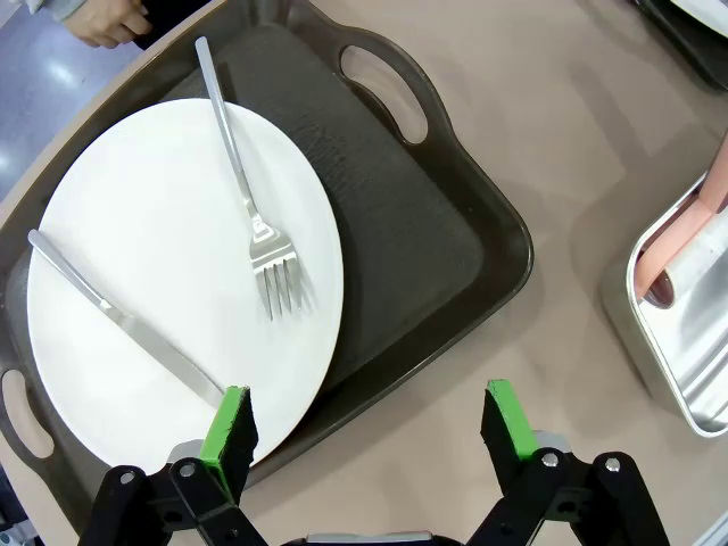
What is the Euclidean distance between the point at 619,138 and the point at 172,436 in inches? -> around 14 in
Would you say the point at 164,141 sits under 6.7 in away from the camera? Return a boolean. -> false
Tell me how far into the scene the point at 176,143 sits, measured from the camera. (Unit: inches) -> around 10 in
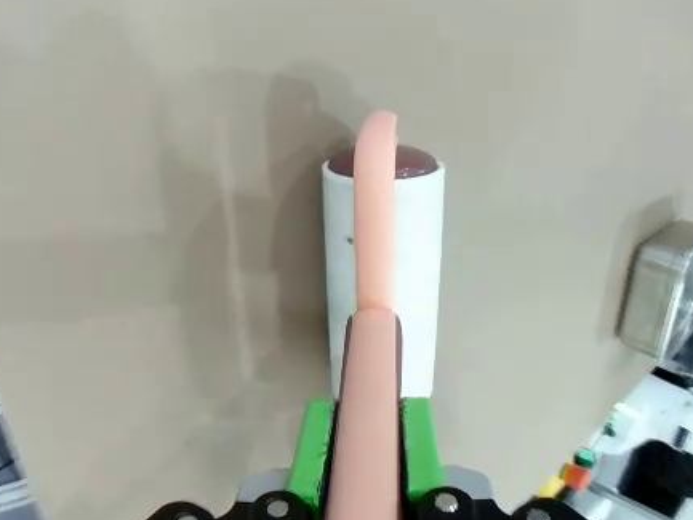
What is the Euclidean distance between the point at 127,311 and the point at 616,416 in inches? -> around 41 in
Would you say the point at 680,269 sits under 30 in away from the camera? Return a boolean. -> true
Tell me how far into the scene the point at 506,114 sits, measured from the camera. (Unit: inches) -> around 12 in
